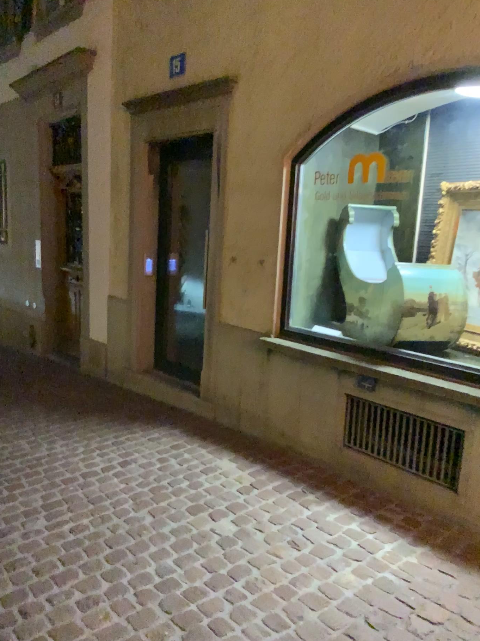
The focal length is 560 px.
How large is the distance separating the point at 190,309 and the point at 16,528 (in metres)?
2.65

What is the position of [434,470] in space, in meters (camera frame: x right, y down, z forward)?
(0.98, 0.76, 2.86)

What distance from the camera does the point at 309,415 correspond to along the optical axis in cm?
338

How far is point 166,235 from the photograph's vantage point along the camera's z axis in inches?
194

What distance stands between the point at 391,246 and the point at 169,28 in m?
2.52

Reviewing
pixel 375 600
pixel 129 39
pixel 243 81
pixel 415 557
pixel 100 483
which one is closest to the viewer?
pixel 375 600

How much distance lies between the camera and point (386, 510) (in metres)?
2.75

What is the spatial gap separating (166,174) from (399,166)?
2027 mm

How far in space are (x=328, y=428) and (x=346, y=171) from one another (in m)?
1.48

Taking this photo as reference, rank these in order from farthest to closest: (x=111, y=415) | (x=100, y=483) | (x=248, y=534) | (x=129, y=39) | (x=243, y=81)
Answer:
(x=129, y=39)
(x=111, y=415)
(x=243, y=81)
(x=100, y=483)
(x=248, y=534)

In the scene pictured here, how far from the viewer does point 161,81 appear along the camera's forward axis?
4.29m

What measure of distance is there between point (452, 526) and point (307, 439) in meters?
0.99

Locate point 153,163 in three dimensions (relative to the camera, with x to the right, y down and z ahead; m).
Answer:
(-0.73, -1.32, 4.74)

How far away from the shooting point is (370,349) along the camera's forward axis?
3.17 metres

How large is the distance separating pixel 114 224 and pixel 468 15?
3.25 m

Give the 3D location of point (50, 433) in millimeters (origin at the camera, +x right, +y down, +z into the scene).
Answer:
(-1268, 757, 3790)

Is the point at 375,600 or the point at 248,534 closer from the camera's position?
the point at 375,600

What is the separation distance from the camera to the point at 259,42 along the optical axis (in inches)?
139

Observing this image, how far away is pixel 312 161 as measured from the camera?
144 inches

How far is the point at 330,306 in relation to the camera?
392 cm

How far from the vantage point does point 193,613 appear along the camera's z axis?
202 centimetres
